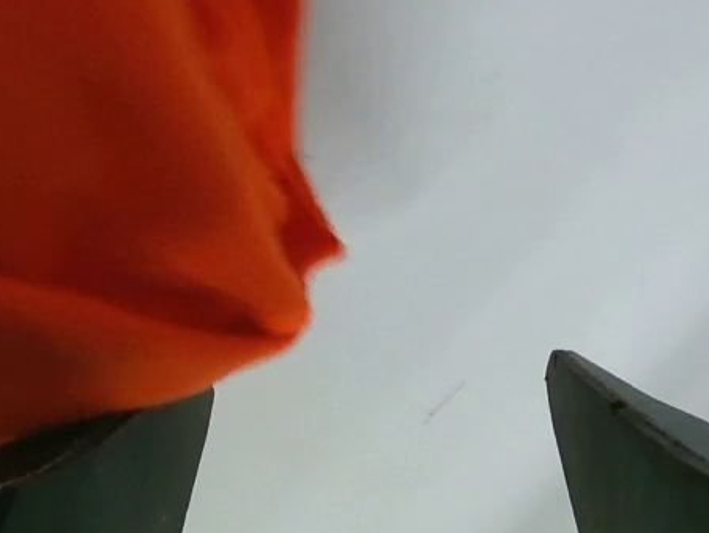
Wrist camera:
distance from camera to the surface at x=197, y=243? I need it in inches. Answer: 5.3 inches.
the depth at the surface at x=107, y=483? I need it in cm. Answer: 9.4 centimetres.
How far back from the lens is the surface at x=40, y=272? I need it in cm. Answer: 12.8 centimetres.
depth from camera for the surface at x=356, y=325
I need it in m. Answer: 0.208 metres.
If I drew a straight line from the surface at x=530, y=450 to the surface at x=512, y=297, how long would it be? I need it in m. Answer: 0.127 metres.
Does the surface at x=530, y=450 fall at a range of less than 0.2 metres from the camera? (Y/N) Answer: N.
